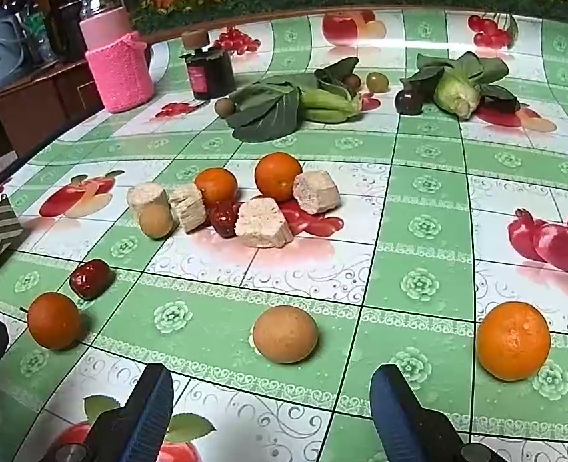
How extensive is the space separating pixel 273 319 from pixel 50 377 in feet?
0.42

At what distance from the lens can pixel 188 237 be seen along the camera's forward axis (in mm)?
268

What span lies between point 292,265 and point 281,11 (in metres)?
1.21

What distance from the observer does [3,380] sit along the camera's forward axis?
7.25 inches

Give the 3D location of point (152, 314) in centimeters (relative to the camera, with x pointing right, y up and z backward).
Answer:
(-7.3, -4.6, -21.7)

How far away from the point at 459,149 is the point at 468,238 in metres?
0.12

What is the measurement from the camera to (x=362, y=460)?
5.40 inches

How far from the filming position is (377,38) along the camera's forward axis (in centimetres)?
52.4

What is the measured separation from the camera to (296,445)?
0.480 ft

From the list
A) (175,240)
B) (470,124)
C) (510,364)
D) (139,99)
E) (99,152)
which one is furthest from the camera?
(139,99)

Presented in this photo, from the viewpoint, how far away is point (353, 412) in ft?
0.51

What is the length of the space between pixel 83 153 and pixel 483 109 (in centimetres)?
44.8

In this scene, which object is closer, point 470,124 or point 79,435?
point 79,435

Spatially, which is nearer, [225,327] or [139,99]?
[225,327]

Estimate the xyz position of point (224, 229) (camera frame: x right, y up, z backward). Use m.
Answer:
(-0.037, 0.001, -0.256)

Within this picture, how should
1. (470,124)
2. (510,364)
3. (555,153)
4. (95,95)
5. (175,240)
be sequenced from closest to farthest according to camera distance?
(510,364) < (175,240) < (555,153) < (470,124) < (95,95)

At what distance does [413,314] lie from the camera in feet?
0.64

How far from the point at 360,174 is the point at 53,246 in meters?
0.24

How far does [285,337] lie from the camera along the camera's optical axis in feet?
0.56

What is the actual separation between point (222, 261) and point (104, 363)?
0.09 m

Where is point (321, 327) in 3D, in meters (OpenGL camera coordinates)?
(0.018, -0.047, -0.195)

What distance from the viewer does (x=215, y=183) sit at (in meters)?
0.28

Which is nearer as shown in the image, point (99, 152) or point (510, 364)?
point (510, 364)
